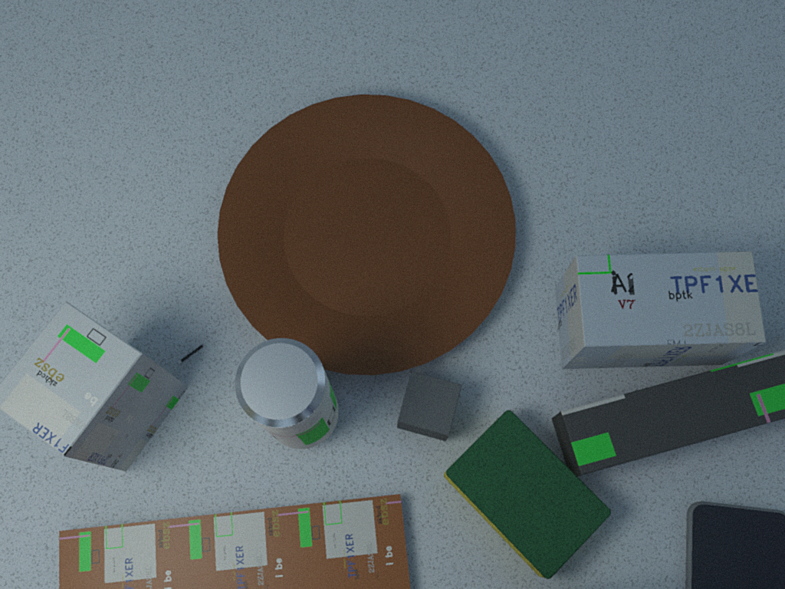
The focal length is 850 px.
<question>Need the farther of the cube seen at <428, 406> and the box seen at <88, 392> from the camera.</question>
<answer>cube</answer>
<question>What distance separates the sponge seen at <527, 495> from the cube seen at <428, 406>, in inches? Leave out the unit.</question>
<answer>3.5</answer>
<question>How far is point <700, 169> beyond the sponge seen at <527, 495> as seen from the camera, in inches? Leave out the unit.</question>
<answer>3.9</answer>
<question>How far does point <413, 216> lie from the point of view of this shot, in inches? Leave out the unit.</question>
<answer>25.9</answer>
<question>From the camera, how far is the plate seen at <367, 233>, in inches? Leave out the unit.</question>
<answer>25.8</answer>
